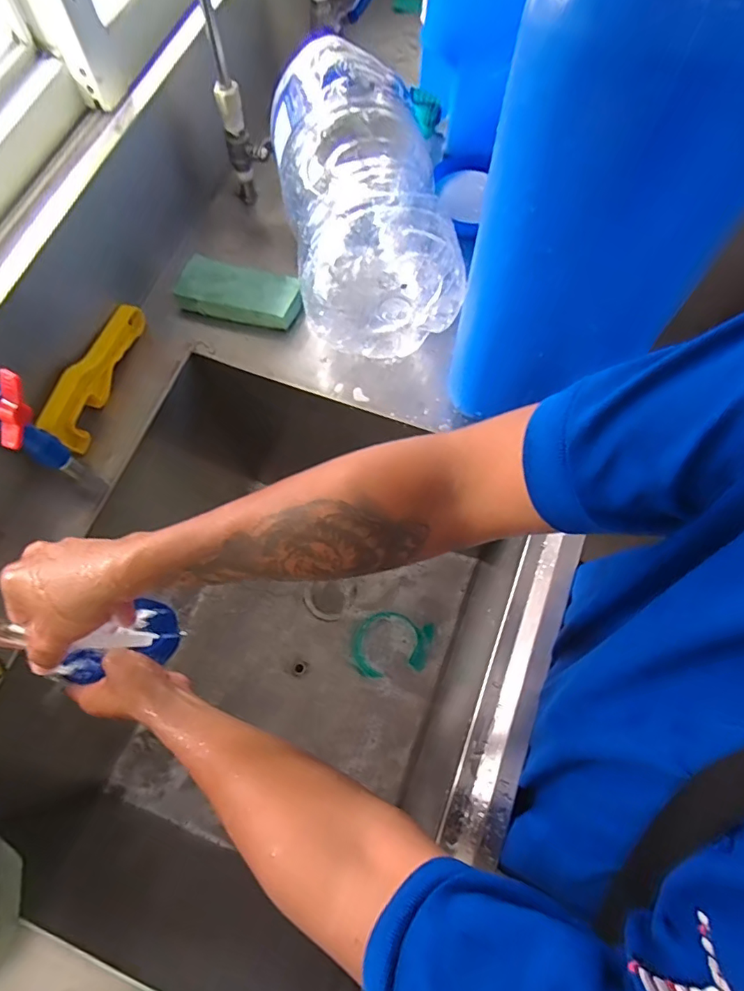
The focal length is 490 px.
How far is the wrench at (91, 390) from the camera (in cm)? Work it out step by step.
Edges: (128, 304), (63, 444)
Actual span parallel to the image plane ≈ 17.7 cm
Span in pixels = √((128 - 63)² + (444 - 304)²) = 154 px
Depth = focal length × actual span / span in pixels = 490 × 17.7 / 154 = 56.3 cm
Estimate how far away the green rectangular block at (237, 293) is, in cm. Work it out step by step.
Edges: (177, 281), (301, 309)
Actual span parallel to the image plane ≈ 16.1 cm
Span in pixels = √((301 - 177)² + (309 - 281)²) = 127 px
Depth = focal length × actual span / span in pixels = 490 × 16.1 / 127 = 62.1 cm
